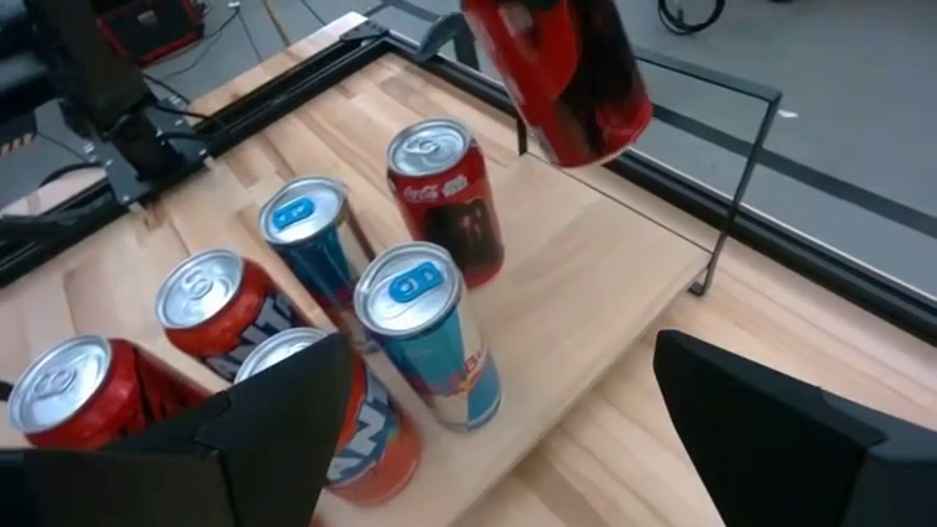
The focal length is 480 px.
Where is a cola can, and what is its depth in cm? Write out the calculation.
Position in the image: (554, 41)
Edges: (510, 93), (625, 35)
Size in the image = √((625 − 510)² + (93 − 35)²) = 129 px
True size ≈ 6.1 cm
Depth = focal length × true size / size in the image = 480 × 6.1 / 129 = 22.7 cm
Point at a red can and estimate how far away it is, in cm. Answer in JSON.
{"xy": [437, 174], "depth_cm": 28.8}
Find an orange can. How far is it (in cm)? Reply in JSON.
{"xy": [372, 467], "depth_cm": 26.1}
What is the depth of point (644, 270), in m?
0.360
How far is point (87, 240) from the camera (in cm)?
59.4
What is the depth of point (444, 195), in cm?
29.6
